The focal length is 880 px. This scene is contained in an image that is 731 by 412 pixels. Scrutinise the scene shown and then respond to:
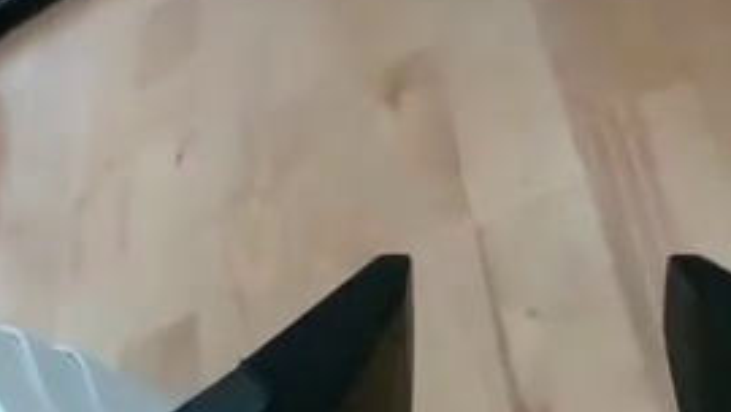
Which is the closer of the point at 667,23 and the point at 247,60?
the point at 667,23

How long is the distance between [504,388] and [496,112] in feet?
0.363

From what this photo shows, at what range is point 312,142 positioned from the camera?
0.403m

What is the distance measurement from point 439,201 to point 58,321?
0.223 m

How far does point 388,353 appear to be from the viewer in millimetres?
90

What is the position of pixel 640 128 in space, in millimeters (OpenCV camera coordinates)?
(98, -27, 303)

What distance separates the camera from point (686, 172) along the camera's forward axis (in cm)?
28.6

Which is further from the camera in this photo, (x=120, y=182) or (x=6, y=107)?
(x=6, y=107)

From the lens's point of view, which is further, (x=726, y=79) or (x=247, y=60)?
(x=247, y=60)

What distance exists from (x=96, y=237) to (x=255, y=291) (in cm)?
12.6

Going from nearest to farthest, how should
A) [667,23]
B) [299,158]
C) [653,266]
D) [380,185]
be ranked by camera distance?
[653,266] → [667,23] → [380,185] → [299,158]

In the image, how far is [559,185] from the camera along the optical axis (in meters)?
0.314

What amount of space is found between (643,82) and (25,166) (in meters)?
0.380

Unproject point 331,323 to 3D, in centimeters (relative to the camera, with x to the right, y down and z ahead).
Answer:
(-0.3, 1.1, 8.7)

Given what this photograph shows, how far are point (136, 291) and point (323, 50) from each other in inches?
5.70

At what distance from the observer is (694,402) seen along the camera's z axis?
0.093 metres

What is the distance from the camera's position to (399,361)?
96 millimetres

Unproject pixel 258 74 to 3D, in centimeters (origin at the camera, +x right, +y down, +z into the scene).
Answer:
(-5.2, -6.7, 44.6)

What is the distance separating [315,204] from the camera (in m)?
0.385

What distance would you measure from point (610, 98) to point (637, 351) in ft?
0.314

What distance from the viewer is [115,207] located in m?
0.471

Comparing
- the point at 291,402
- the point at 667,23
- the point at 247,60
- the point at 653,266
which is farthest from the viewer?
the point at 247,60

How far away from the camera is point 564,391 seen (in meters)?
0.281
